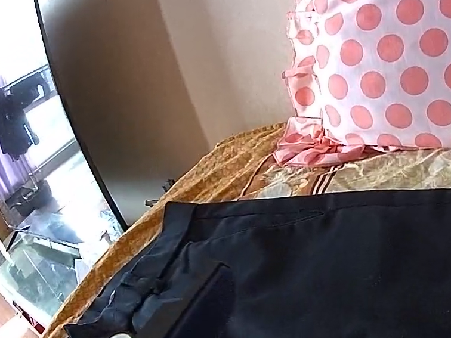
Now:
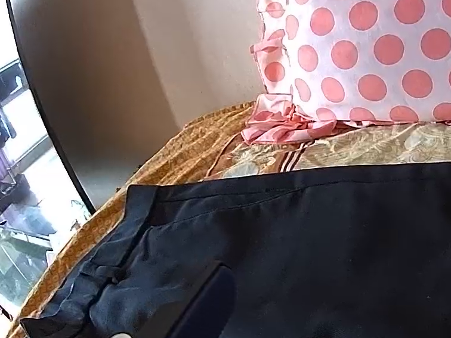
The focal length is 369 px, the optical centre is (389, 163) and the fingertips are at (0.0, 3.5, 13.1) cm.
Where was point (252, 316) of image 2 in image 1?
[290, 324]
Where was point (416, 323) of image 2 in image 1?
[435, 331]
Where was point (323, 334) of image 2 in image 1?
out of view
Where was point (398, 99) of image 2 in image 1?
[422, 126]
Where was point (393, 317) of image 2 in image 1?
[416, 326]
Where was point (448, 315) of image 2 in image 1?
out of view
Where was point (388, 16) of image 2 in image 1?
[414, 49]
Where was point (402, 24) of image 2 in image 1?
[427, 57]
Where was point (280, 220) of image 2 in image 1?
[314, 238]
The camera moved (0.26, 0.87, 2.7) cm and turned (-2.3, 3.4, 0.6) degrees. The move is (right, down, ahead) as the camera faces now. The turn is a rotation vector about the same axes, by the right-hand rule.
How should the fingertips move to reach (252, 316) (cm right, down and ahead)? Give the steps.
Same point in image 1: (290, 324)
Lens distortion: too large to triangulate
Depth ≈ 16.3 cm
Right of the camera ≈ -6.8 cm
Down from the camera ≈ 7.7 cm
From the fingertips = (right, down, depth) − fingertips = (-6.8, 7.7, 16.3) − (0.0, 3.5, 13.1) = (-6.8, 4.2, 3.2) cm
Between the fingers? no
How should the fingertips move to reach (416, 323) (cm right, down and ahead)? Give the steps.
Same point in image 1: (435, 331)
Lens distortion: too large to triangulate
Depth ≈ 14.8 cm
Right of the camera ≈ 1.1 cm
Down from the camera ≈ 6.9 cm
From the fingertips = (right, down, depth) − fingertips = (1.1, 6.9, 14.8) − (0.0, 3.5, 13.1) = (1.1, 3.4, 1.7) cm
Between the fingers? no
